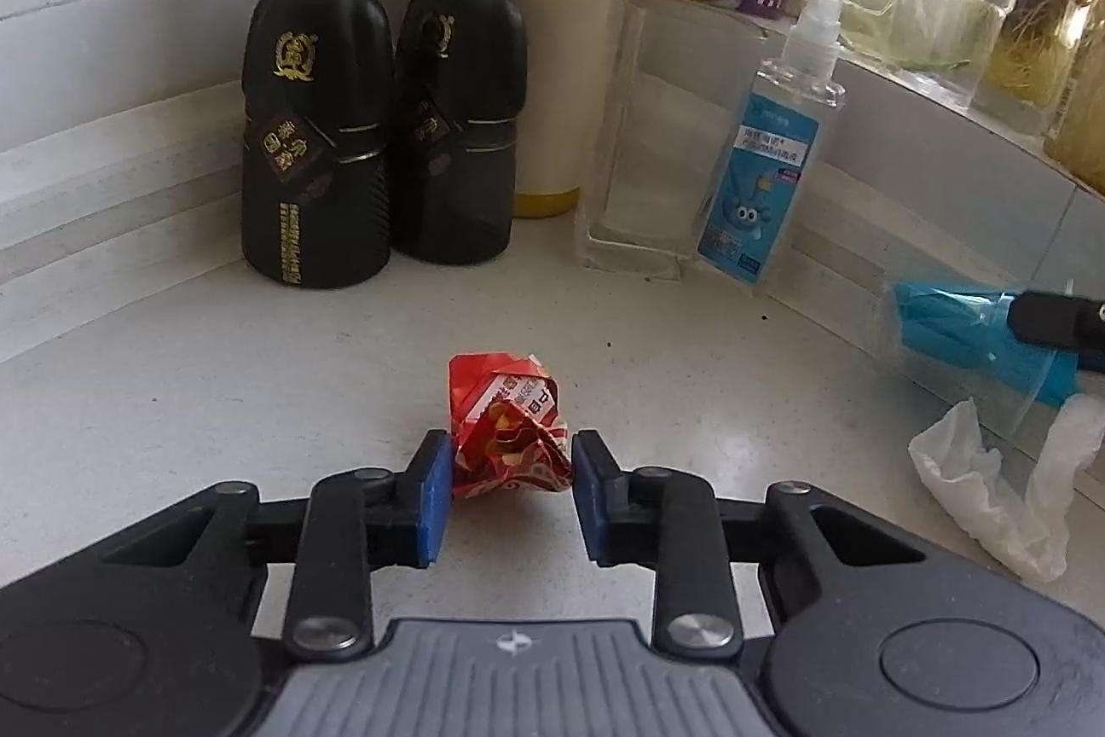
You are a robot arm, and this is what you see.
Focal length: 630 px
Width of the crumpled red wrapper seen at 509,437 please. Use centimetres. Roughly 2.5 cm.
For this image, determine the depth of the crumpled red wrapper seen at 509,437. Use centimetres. Roughly 13.1 cm.
